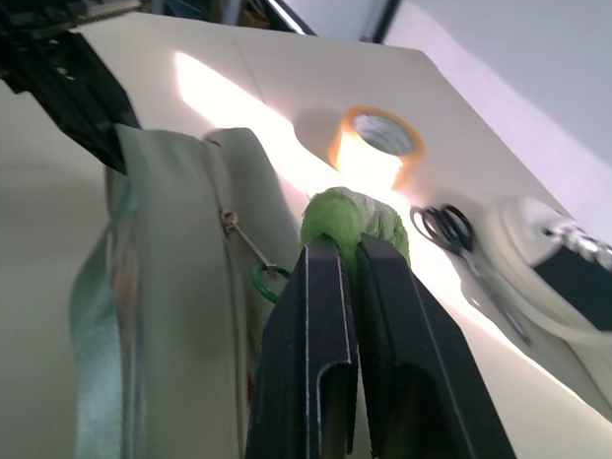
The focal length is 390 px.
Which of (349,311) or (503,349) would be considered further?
(503,349)

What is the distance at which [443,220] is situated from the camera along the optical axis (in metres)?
0.45

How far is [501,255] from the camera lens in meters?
0.41

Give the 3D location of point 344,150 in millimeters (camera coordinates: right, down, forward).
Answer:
(43, -88, 432)

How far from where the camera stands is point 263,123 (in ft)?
1.52

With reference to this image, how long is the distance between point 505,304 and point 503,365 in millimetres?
73

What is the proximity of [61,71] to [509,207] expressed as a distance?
41.4cm

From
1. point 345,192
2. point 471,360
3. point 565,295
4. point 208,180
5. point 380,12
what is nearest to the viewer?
point 471,360

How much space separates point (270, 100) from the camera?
0.50 metres

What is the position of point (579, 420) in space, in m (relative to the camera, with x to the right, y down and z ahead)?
(0.237, 0.165, 0.337)

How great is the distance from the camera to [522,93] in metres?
0.78

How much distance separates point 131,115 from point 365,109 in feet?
1.06

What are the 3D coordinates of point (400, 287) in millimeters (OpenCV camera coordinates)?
(17, 10, 70)

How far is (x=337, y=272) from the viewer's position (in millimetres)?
73

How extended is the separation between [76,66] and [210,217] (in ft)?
0.35

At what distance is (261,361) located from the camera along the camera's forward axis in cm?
6.0

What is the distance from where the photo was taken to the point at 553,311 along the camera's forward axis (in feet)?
1.22

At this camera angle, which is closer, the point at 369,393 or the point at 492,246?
the point at 369,393

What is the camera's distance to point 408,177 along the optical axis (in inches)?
19.03

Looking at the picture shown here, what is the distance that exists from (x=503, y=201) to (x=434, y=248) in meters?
0.10

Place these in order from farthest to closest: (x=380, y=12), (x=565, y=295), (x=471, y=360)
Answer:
(x=380, y=12) > (x=565, y=295) > (x=471, y=360)

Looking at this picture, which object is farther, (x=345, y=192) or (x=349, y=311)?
(x=345, y=192)

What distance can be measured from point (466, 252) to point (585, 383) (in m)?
0.16
